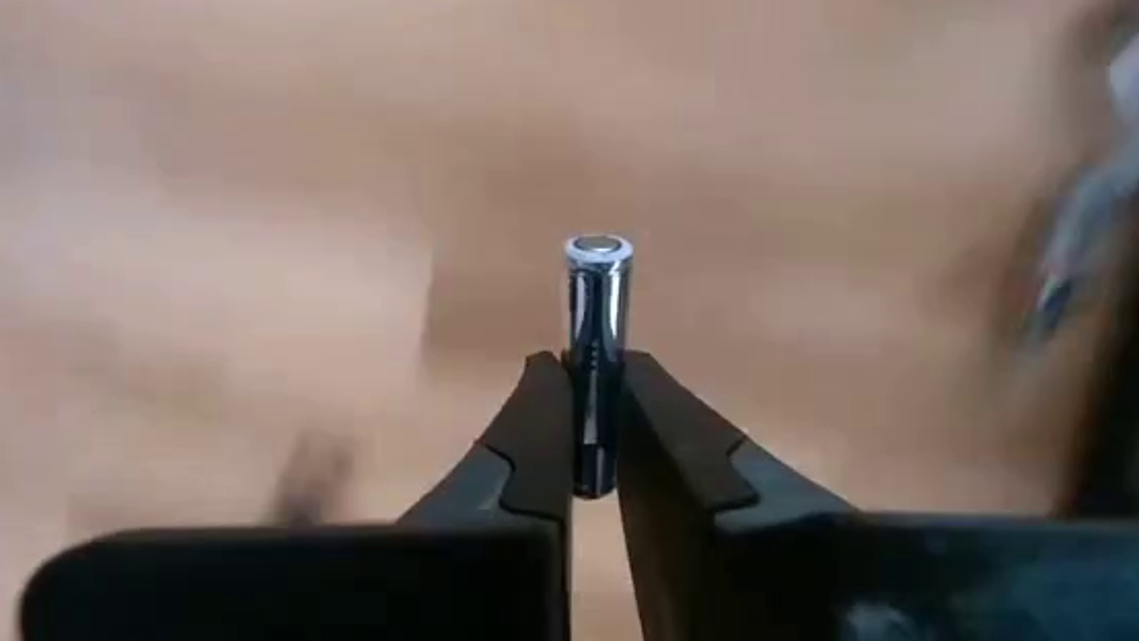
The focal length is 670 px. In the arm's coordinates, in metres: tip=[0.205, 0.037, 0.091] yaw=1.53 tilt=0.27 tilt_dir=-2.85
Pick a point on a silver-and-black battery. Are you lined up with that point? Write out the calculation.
Silver-and-black battery: pixel (597, 253)
Spot straight below the gripper: (589, 295)
Offset right in the picture ~ 0.001 m
Offset up in the picture ~ 0.023 m
Picture right, in the arm's axes = (cos(yaw), sin(yaw)) = (cos(1.53), sin(1.53)) = (0.041, 0.999)
Picture up, in the arm's axes = (-sin(yaw), cos(yaw)) = (-0.999, 0.041)
Move = offset right * picture right + offset up * picture up = 0.001 * (0.041, 0.999) + 0.023 * (-0.999, 0.041) = (-0.023, 0.002) m
Target = tip + move = (0.205, 0.037) + (-0.023, 0.002) = (0.182, 0.039) m
Length of the move = sqrt((-0.023)**2 + 0.002**2) = 0.023 m
Lined up (within 0.02 m)? 0.023 >= 0.02, so no
